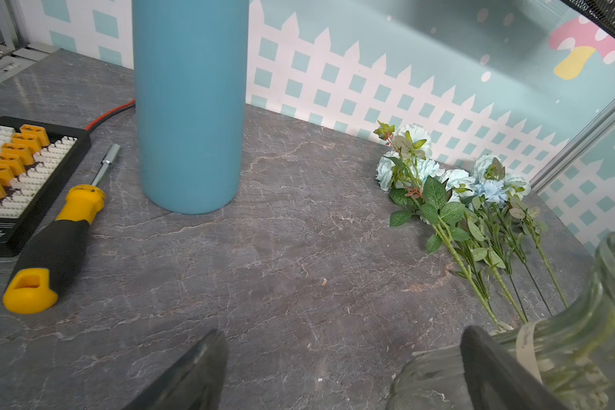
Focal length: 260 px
1. If the gripper slid straight sideways into the blue vase, which side of the blue vase, as the camera sees it, would not take the hit, left or right?
A. right B. left
B
2. Measured horizontally, which side edge of the photo is a longer distance from the blue vase: right or left?
A. right B. left
A
